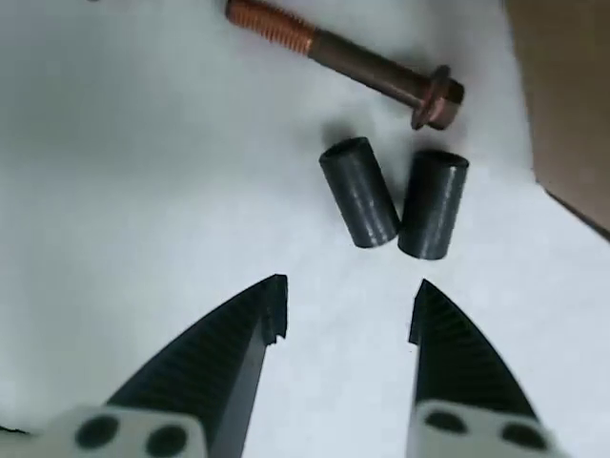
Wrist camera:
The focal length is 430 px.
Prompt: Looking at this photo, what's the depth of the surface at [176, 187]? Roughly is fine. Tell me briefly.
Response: About 16 centimeters.

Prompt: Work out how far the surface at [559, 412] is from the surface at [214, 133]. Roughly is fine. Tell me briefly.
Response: They're about 19 centimeters apart.

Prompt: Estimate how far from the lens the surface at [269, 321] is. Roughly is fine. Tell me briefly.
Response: About 12 centimeters from the camera.

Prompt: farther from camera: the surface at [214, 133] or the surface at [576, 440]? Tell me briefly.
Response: The surface at [576, 440] is farther.

